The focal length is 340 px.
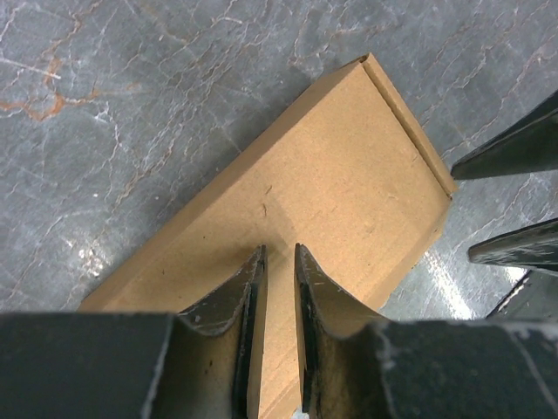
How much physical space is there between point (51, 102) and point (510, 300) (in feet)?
1.176

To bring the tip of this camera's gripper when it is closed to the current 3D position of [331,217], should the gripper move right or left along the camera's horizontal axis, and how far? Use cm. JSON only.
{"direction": "right", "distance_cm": 2.5}

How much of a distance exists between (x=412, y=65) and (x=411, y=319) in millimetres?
180

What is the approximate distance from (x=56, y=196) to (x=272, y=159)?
0.108m

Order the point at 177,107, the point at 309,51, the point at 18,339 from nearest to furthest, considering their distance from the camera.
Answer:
the point at 18,339
the point at 177,107
the point at 309,51

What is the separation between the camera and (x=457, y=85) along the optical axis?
24.9 centimetres

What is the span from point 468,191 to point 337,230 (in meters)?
0.156

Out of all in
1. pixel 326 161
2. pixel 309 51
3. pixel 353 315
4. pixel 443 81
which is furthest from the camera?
pixel 443 81

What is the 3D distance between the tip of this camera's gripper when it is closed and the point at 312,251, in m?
0.019

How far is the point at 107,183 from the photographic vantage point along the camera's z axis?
17.2 centimetres

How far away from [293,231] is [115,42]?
0.419 ft

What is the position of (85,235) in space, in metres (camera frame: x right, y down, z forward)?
(-0.100, 0.013, 0.170)

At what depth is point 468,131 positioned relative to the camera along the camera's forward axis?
10.14 inches

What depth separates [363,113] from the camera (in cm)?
16.3

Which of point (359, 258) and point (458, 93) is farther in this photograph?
point (458, 93)

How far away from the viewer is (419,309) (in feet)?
0.843

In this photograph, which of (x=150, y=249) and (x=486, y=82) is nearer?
(x=150, y=249)

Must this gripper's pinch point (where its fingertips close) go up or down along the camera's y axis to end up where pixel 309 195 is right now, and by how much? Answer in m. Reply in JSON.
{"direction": "up", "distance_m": 0.026}

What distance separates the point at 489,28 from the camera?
256 millimetres

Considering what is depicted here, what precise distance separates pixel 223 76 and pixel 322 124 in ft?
0.226

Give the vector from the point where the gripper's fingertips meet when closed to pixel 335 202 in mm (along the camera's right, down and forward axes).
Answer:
(26, -23, 13)

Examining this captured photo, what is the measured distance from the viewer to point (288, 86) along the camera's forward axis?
202 millimetres

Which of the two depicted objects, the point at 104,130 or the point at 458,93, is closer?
the point at 104,130

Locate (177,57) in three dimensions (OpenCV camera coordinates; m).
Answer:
(-0.056, -0.080, 0.178)

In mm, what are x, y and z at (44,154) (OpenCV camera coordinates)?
(-114, -26, 161)

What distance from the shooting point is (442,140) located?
249mm

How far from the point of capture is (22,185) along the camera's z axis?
0.159 m
